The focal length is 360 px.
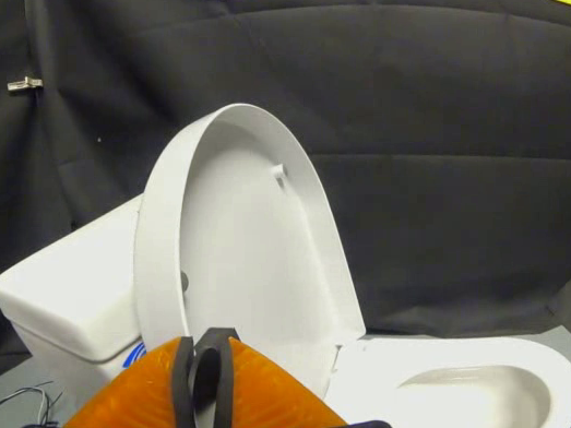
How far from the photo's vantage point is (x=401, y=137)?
740 millimetres

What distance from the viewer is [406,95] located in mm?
697

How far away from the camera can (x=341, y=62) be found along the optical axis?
2.275 feet

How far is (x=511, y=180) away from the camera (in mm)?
726

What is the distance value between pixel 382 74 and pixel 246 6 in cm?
34.5

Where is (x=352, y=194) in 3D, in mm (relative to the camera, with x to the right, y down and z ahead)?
(156, -49, 820)

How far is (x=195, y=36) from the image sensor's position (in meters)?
0.714

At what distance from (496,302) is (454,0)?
2.871 ft

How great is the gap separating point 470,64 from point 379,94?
23.0 centimetres

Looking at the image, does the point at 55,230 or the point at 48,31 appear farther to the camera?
the point at 55,230

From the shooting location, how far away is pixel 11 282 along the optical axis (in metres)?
0.182

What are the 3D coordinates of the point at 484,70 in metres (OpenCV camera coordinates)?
(0.453, -0.338, 0.632)

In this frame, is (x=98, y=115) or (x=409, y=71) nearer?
(x=409, y=71)

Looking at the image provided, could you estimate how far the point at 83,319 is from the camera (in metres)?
0.159

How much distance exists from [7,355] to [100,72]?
104.2cm

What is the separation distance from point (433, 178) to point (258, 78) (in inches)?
18.44

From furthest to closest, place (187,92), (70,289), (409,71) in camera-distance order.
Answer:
(187,92) > (409,71) > (70,289)

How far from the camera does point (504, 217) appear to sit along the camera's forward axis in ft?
2.514

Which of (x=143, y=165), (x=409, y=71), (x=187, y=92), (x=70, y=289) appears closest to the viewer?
(x=70, y=289)

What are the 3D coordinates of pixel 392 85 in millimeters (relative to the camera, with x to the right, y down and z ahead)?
(239, -303, 695)

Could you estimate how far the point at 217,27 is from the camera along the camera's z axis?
69.9cm

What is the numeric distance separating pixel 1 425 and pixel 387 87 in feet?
4.498
